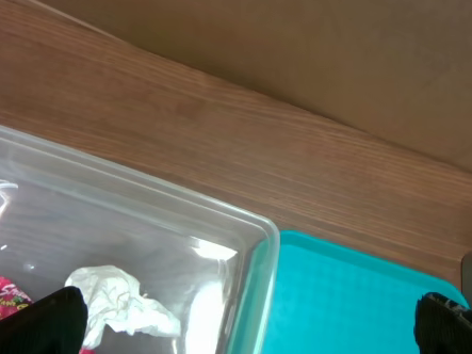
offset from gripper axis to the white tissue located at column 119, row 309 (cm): left 12.0, down 16.8
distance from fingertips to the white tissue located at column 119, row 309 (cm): 26.1
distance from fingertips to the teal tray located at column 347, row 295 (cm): 36.7
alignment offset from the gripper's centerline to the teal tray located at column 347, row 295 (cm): right 11.8, down 23.9
